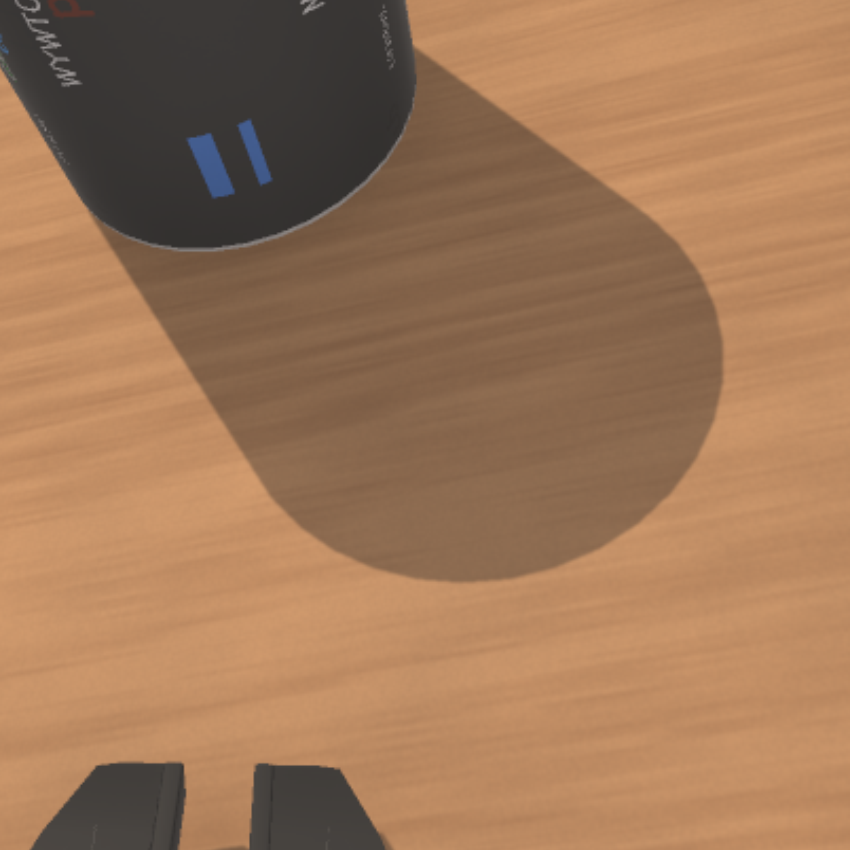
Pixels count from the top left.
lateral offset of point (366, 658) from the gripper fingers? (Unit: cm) 1.9 to the right
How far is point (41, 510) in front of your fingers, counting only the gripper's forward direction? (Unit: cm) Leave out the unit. 4.8
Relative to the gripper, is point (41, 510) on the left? Yep
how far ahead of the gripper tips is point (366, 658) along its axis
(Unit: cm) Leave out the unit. 1.9
